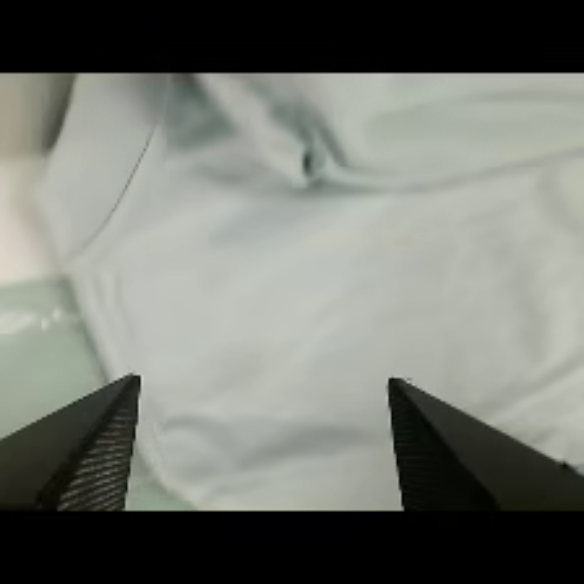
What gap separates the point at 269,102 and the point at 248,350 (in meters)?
0.111

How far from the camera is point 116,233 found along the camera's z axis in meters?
0.220

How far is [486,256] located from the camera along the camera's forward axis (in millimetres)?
269

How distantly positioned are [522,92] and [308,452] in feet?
0.653

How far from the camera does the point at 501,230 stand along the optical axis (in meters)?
0.262

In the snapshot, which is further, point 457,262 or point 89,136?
point 457,262

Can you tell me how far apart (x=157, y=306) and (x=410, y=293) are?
0.109 m

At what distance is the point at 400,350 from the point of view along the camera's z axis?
295mm

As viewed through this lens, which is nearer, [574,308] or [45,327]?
[45,327]

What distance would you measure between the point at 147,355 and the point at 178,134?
0.326 feet

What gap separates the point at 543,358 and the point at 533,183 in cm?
11.4

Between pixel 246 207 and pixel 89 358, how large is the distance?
91 millimetres

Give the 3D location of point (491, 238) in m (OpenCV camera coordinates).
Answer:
(0.092, -0.027, 0.263)

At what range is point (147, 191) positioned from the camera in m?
0.212

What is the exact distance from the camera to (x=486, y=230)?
260 mm

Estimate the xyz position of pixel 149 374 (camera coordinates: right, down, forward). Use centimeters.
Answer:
(-5.2, 3.1, 26.7)

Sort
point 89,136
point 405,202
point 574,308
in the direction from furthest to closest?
1. point 574,308
2. point 405,202
3. point 89,136

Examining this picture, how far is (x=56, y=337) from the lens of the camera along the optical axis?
0.244 metres

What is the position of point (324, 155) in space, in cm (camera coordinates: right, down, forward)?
(1.8, -5.1, 21.9)

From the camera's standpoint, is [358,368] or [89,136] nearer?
[89,136]

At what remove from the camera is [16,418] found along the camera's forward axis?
268mm

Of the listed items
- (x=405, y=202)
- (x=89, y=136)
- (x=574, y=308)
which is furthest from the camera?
(x=574, y=308)

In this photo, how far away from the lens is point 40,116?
0.612ft
